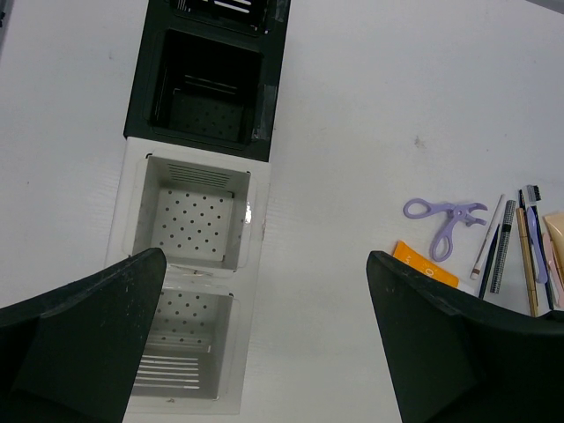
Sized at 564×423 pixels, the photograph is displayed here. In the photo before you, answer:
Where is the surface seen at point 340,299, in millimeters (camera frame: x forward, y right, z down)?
(403, 72, 96)

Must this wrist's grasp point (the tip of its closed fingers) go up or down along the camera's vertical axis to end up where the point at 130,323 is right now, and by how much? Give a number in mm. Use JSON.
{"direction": "down", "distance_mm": 20}

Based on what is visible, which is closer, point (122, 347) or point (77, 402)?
point (77, 402)

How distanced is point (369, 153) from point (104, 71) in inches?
12.39

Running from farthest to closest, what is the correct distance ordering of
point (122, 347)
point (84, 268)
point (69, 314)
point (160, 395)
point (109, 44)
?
point (109, 44), point (84, 268), point (160, 395), point (122, 347), point (69, 314)

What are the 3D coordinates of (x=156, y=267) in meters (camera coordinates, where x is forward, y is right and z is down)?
(0.143, -0.051, 0.021)

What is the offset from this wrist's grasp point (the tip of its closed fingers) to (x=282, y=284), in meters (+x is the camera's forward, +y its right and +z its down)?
(0.239, 0.010, 0.059)

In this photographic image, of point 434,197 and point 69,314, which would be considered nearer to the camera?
point 69,314

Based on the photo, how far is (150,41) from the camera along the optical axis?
0.249 m

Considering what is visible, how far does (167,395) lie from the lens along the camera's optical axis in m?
0.236

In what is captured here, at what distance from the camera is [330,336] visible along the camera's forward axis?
397mm

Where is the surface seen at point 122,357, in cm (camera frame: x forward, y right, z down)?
(11.1, -5.1, 4.6)

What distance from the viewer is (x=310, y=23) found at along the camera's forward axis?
1.388 ft

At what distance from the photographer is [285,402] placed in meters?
0.379

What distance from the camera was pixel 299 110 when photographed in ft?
1.345

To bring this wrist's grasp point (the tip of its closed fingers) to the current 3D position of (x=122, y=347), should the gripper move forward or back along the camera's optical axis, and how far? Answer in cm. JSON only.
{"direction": "back", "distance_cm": 3.8}

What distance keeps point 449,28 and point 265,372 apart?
0.507 m

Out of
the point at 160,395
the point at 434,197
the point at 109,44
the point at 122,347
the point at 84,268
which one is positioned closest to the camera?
the point at 122,347

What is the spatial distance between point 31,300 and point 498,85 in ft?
1.902

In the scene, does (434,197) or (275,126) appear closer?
(275,126)

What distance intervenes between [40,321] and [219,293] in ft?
0.578

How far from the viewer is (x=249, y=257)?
0.254 metres

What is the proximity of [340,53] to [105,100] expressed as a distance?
0.924 feet

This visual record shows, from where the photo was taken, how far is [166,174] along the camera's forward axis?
299 millimetres

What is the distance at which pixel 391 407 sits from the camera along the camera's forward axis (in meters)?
0.406

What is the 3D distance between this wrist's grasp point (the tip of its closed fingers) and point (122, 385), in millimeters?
71

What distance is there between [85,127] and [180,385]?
0.896 feet
